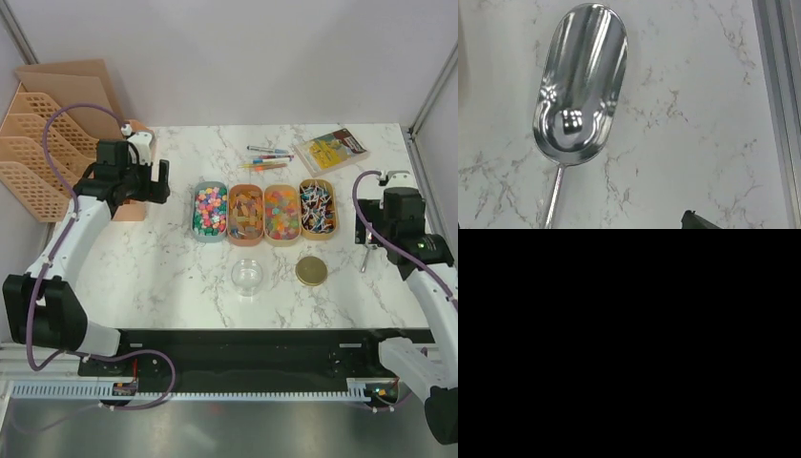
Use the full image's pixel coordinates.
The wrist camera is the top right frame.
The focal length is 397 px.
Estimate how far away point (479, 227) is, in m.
0.320
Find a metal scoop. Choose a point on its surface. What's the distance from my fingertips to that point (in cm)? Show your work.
Where the fingertips would meet: at (567, 222), depth: about 14.9 cm
Metal scoop: at (579, 109), depth: about 32.9 cm
Forward = object depth - fingertip depth = 32.9 - 14.9 = 18.0 cm
Right of the fingertips: about 0.8 cm
Down from the fingertips: about -6.8 cm
Distance = sqrt(forward^2 + right^2 + down^2) = sqrt(18.0^2 + 0.8^2 + (-6.8)^2) = 19.3 cm
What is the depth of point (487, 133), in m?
0.322
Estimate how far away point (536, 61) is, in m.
0.329
